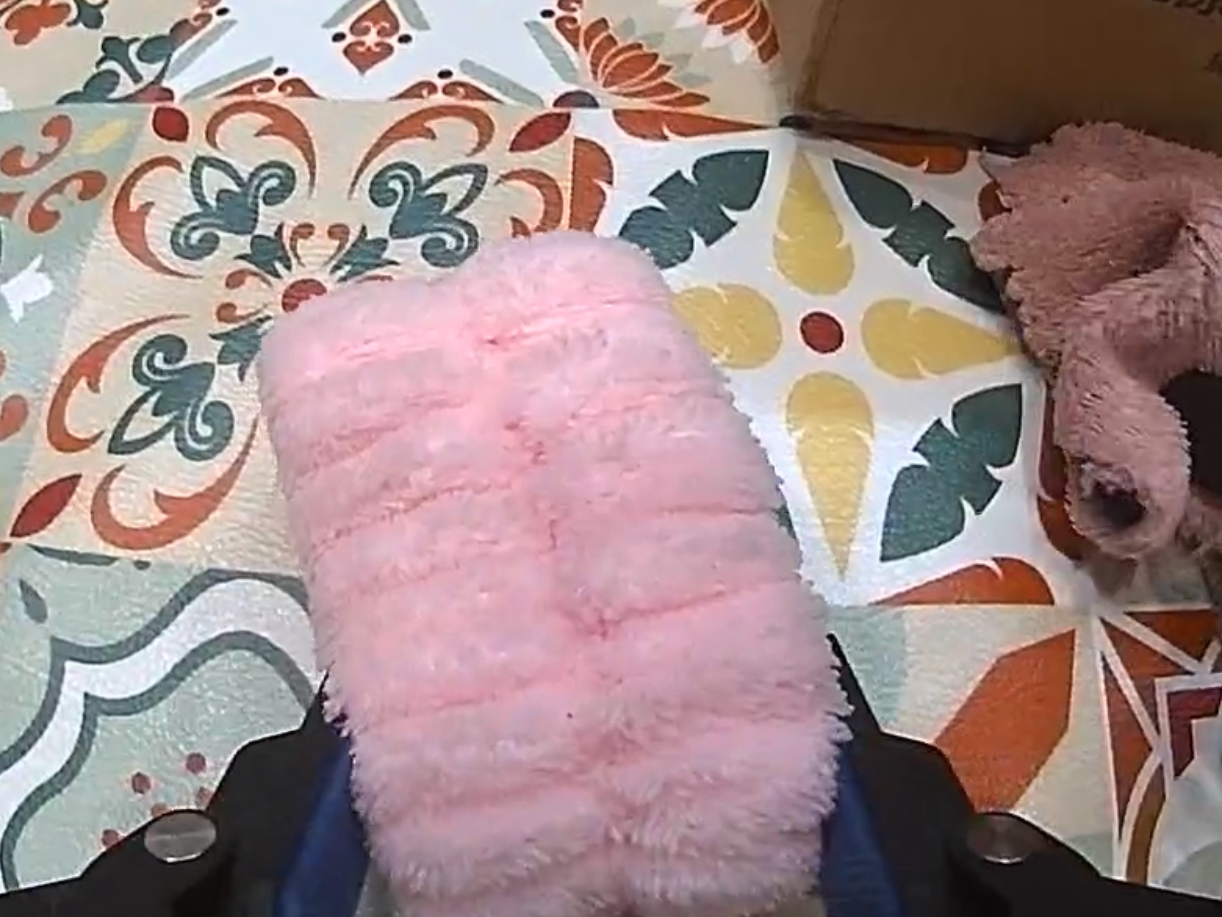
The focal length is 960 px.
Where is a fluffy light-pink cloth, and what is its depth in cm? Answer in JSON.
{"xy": [585, 694], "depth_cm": 9.1}
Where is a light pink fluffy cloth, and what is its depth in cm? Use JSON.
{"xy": [1142, 263], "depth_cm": 14.7}
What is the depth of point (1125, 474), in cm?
12.9
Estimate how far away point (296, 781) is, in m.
0.086
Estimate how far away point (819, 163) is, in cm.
18.5
